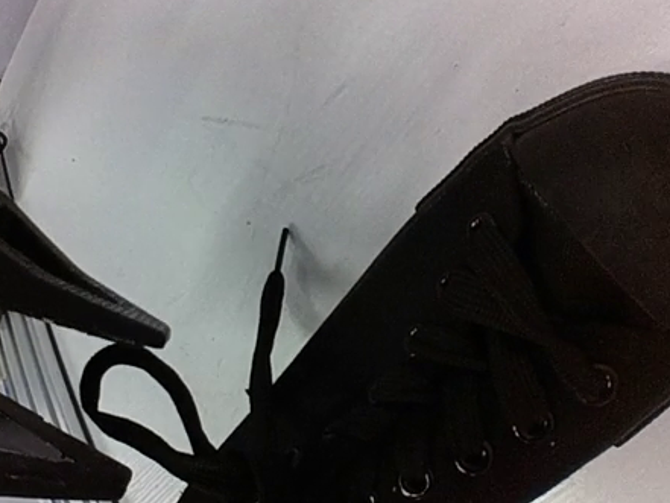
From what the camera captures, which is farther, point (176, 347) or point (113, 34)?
point (113, 34)

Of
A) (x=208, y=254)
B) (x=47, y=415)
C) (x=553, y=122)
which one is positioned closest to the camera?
(x=553, y=122)

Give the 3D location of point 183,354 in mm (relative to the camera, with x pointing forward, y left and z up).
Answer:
(247, 75, -51)

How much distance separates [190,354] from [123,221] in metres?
0.10

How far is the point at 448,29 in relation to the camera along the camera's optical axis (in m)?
0.18

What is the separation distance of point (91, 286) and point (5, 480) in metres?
0.05

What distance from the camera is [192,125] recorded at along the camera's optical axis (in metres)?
0.26

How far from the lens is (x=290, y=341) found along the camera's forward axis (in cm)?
20.9

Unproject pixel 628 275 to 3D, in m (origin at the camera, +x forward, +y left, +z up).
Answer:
(0.103, -0.065, -0.005)

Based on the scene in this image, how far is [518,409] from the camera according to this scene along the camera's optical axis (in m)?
0.11

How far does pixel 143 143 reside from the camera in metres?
0.28

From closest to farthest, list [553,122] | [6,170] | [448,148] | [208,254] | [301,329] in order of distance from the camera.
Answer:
[553,122], [448,148], [301,329], [208,254], [6,170]

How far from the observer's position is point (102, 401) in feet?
0.95

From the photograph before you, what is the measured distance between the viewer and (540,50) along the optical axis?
0.16m

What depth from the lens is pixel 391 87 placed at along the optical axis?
19.1 cm

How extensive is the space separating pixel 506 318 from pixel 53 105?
387 millimetres

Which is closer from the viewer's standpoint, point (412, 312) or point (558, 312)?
point (558, 312)

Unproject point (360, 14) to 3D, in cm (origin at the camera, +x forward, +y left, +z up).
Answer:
(20.0, -1.2, 9.7)

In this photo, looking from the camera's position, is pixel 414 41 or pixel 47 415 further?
pixel 47 415

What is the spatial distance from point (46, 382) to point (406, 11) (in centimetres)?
32.1

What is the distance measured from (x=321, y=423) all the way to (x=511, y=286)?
6.6 cm

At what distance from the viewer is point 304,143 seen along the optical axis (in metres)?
0.21

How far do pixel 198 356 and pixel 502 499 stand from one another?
6.54 inches
